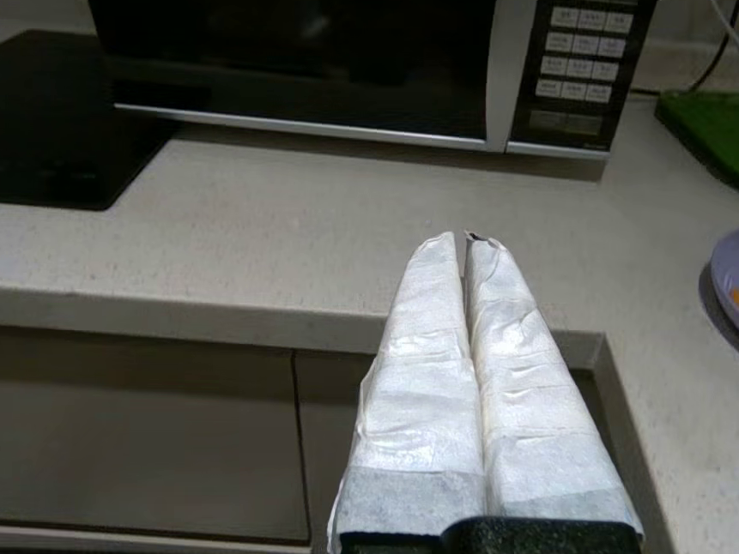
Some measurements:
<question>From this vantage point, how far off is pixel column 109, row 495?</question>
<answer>57.2 centimeters</answer>
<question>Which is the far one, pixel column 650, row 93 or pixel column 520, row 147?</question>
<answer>pixel column 650, row 93</answer>
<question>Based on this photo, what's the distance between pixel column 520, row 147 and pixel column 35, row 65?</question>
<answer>57.9 centimeters</answer>
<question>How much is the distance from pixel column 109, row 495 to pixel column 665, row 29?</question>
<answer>93.6 centimeters</answer>
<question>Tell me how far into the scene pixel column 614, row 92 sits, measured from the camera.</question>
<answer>46.3 centimeters</answer>
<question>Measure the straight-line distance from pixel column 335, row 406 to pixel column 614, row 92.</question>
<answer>35.6 centimeters</answer>
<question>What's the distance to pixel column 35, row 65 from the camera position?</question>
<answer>68.1 centimeters</answer>
